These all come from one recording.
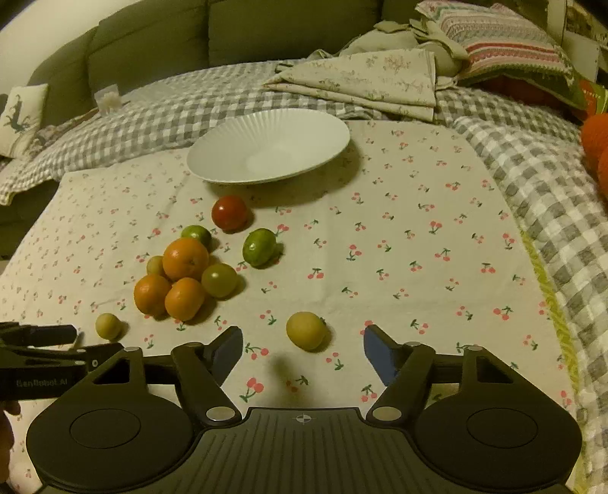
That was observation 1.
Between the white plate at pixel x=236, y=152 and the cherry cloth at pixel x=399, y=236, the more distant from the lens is the white plate.
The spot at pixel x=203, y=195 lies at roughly 33 centimetres from the camera.
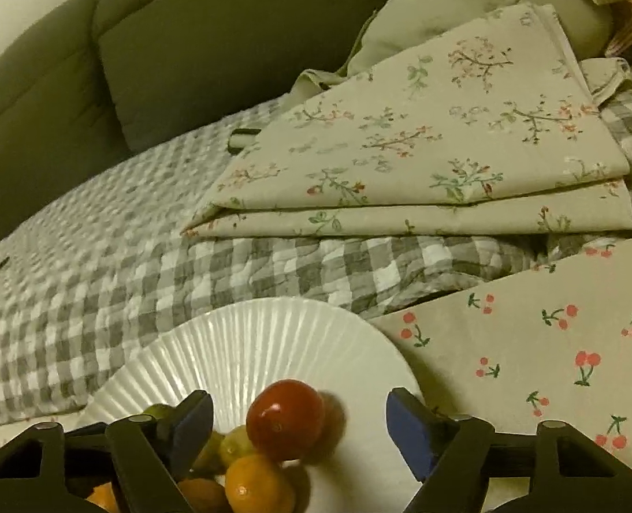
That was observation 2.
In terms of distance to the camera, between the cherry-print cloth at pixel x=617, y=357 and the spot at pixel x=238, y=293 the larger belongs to the spot at pixel x=238, y=293.
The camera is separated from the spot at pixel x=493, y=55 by 30 centimetres.
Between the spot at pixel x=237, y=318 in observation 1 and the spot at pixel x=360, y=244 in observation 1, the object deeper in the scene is the spot at pixel x=360, y=244 in observation 1.
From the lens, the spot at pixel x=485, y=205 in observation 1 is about 25 centimetres away.
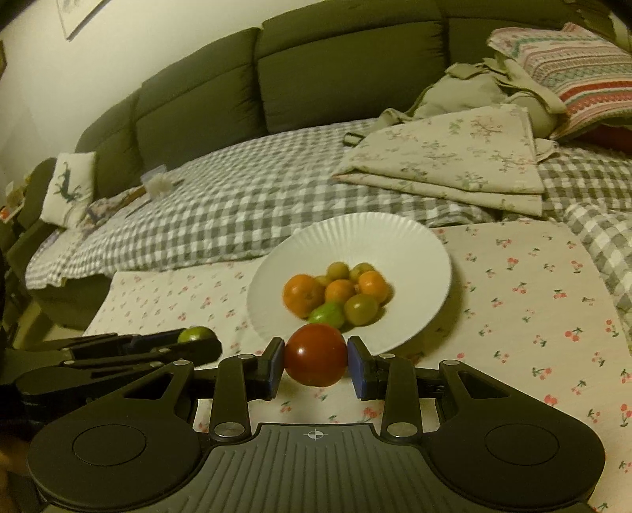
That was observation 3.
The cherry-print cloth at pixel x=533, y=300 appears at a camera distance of 23 centimetres.
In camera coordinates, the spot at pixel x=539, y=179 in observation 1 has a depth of 22 centimetres.
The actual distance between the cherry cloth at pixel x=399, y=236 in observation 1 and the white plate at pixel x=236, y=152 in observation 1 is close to 26 centimetres.
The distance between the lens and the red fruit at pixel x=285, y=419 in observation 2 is 17 centimetres.
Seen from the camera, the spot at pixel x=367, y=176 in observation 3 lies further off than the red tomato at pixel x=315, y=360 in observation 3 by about 25 centimetres.
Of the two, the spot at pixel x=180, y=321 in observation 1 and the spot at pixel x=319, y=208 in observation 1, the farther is the spot at pixel x=319, y=208 in observation 1.
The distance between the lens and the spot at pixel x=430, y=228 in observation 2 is 24 centimetres.
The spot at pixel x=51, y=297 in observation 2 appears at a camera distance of 34 centimetres.
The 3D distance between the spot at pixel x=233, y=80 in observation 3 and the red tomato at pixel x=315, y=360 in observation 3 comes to 96 centimetres.
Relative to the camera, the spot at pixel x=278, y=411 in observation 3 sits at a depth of 24 centimetres.
